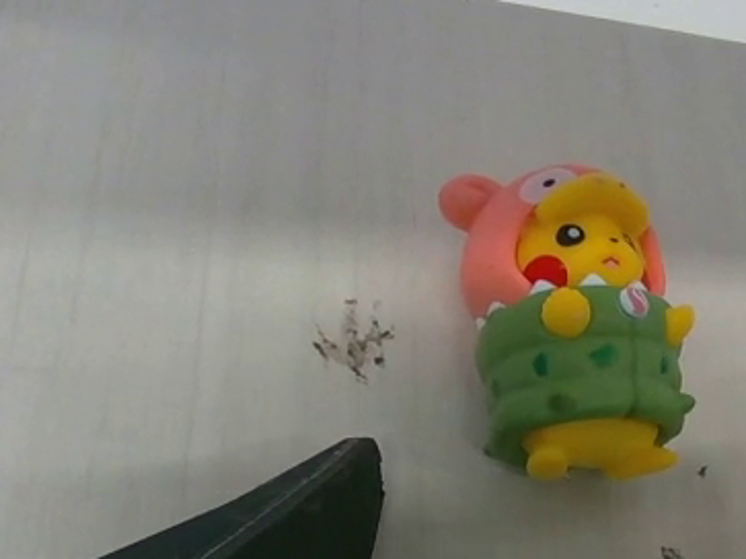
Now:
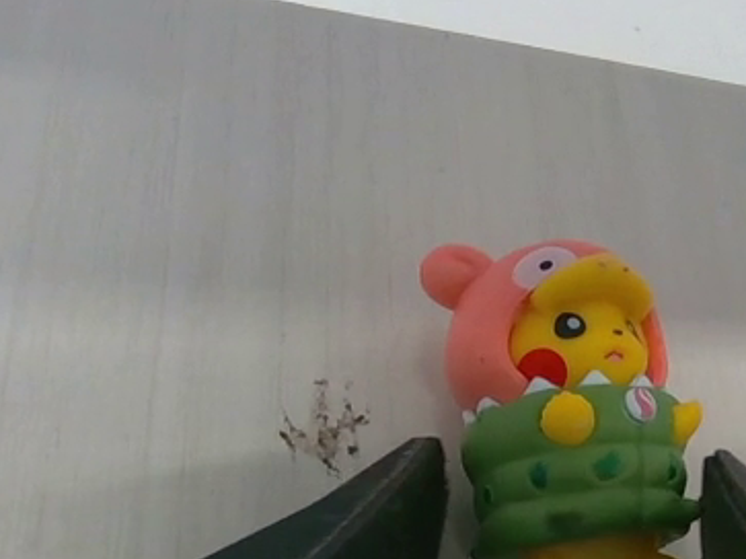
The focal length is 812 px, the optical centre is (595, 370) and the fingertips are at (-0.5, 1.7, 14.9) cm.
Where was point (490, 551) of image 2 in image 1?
[499, 439]
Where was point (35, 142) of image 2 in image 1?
[99, 96]
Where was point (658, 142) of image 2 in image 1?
[666, 94]
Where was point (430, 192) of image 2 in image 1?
[451, 135]
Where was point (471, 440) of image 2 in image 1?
[482, 340]
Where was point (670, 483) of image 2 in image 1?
[663, 377]
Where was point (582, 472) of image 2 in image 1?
[579, 361]
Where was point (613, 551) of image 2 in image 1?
[612, 439]
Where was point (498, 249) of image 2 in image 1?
[508, 177]
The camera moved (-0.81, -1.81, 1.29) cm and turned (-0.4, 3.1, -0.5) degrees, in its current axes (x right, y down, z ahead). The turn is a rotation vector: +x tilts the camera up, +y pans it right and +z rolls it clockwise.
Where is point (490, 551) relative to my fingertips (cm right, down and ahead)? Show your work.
In image 1: (499, 439)
Lens distortion: small
Without the rotation = (499, 439) rotated by (0.4, -3.1, 0.5) degrees = (454, 433)
Disparity in y = 433 - 551 = -118 px
Pixels from centre = 433 - 370 = 63 px
Depth = (focal length * move down - pixels from centre * move ahead) / disparity = (812 * (-1.81) - 63 * 1.29) / (-118) = (-1469.72 - 81.27) / (-118) = -1550.99 / (-118) = 13.1 cm
Right of the camera = (x - centre x) * depth / focal length = (490 - 595) * 13.1 / 812 = -1.7 cm
Down from the camera = (y - centre y) * depth / focal length = (551 - 370) * 13.1 / 812 = 2.9 cm
Offset = (right, down, depth) - fingertips = (-1.7, 2.9, 13.1) - (-0.5, 1.7, 14.9) = (-1.2, 1.2, -1.8) cm
Between the fingers? yes
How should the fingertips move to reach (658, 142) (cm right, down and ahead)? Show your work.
In image 1: (666, 94)
Lens distortion: small
Without the rotation = (666, 94) rotated by (0.4, -3.1, 0.5) degrees = (624, 89)
Disparity in y = 89 - 142 = -53 px
Pixels from centre = 89 - 370 = -281 px
Depth = (focal length * move down - pixels from centre * move ahead) / disparity = (812 * (-1.81) - (-281) * 1.29) / (-53) = (-1469.72 - (-362.49)) / (-53) = -1107.23 / (-53) = 20.9 cm
Right of the camera = (x - centre x) * depth / focal length = (658 - 595) * 20.9 / 812 = 1.6 cm
Down from the camera = (y - centre y) * depth / focal length = (142 - 370) * 20.9 / 812 = -5.9 cm
Offset = (right, down, depth) - fingertips = (1.6, -5.9, 20.9) - (-0.5, 1.7, 14.9) = (2.1, -7.6, 6.0) cm
Between the fingers? no
